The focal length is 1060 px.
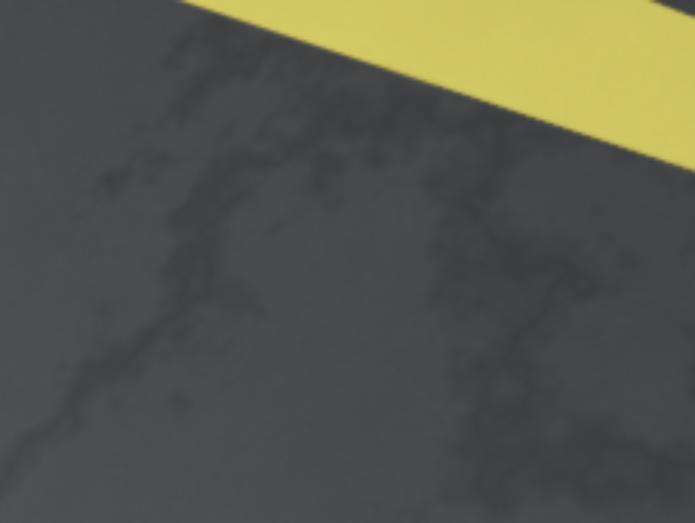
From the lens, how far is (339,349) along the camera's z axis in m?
0.236

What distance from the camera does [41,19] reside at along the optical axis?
0.356 m

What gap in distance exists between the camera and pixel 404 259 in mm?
244

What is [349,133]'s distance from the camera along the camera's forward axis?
0.275m
